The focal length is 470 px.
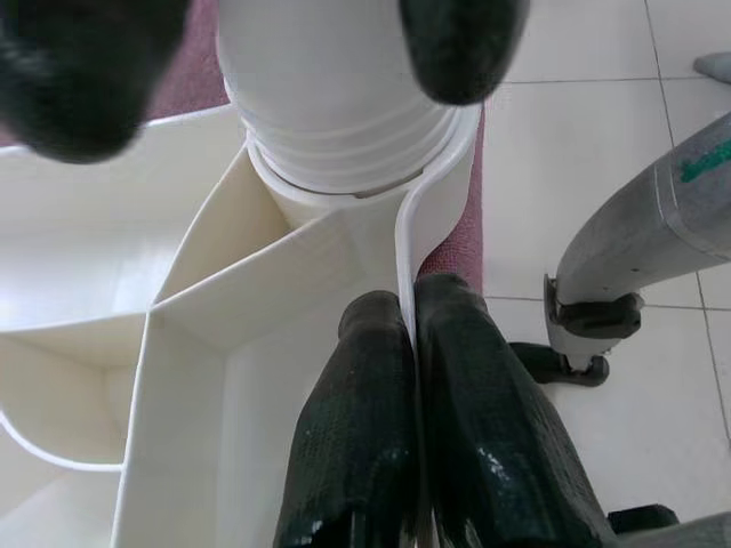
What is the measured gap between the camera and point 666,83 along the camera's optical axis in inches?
37.40

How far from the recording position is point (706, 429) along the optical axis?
73.8cm

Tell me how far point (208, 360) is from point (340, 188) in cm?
7.4

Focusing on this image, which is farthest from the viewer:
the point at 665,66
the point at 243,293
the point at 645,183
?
the point at 665,66

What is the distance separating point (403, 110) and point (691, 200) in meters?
0.311

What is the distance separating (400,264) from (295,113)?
38 mm

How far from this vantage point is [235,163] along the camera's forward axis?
0.457ft

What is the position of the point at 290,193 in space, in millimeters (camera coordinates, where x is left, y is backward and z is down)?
(20, -115, -20)

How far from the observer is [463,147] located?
106 mm

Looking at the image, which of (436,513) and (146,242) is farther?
(146,242)

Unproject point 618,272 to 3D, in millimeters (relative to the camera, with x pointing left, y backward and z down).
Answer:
(-220, -410, 0)

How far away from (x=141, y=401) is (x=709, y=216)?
351mm

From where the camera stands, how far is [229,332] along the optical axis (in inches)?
5.80

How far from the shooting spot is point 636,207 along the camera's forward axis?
0.363 meters

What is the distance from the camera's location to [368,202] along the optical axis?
0.121 metres

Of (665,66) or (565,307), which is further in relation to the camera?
(665,66)

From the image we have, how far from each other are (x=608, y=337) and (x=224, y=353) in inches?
17.93

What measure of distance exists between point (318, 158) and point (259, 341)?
0.242 feet

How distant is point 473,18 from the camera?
7.8 cm

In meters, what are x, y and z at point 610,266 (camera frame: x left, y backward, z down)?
(-0.213, -0.411, -0.005)

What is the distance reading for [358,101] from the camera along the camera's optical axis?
3.48 inches

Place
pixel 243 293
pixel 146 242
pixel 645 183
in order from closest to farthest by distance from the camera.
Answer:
pixel 243 293
pixel 146 242
pixel 645 183
